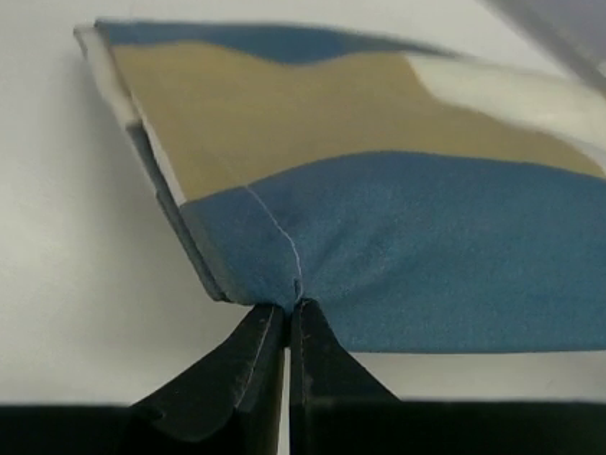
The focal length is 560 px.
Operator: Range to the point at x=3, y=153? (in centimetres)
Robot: 39.9 centimeters.
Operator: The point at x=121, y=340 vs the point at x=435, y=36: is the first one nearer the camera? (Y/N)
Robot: Y.
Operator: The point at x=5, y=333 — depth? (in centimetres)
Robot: 38.2 centimeters.
